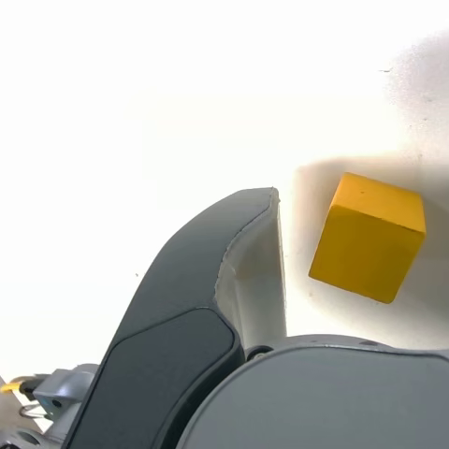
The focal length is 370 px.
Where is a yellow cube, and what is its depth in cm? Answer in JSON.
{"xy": [373, 231], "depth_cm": 15.2}
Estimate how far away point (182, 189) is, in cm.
21.9
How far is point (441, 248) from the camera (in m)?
0.187
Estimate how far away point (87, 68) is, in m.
0.201
